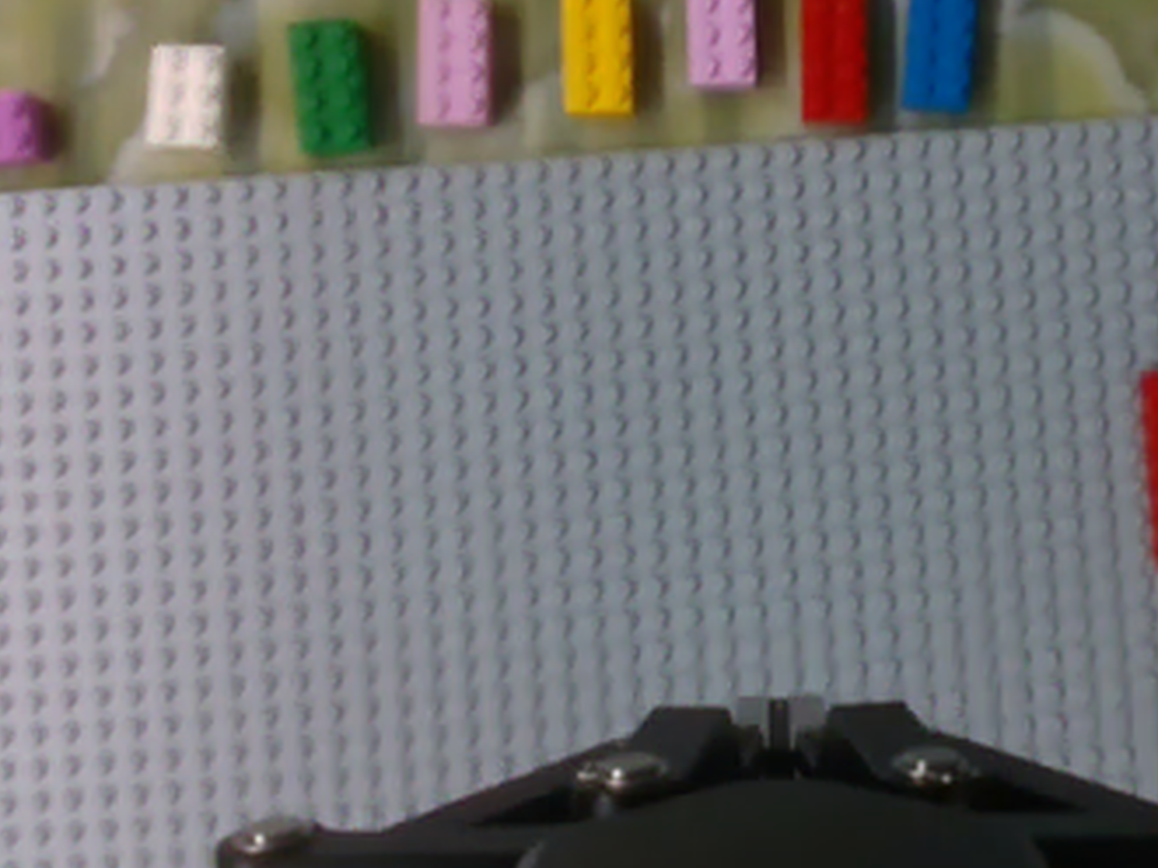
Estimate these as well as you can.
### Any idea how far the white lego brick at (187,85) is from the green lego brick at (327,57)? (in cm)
Measured point to point, the white lego brick at (187,85) and the green lego brick at (327,57) are 3.4 centimeters apart.

